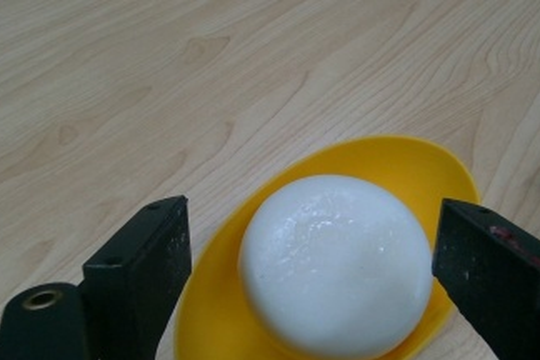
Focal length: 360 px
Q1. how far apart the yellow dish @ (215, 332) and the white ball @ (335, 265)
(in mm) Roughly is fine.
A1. 48 millimeters.

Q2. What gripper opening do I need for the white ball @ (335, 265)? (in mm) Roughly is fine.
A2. 60 millimeters.

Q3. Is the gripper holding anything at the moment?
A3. It isn't clear whether it is gripping anything, but its jaws are on either side of a round white object in a yellow dish.

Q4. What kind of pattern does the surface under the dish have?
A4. It has a pale wood-grain pattern with flowing lines.

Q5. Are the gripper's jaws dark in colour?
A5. Yes, they are.

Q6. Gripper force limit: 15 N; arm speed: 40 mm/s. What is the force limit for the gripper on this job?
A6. The gripper's force limit is 15 N.

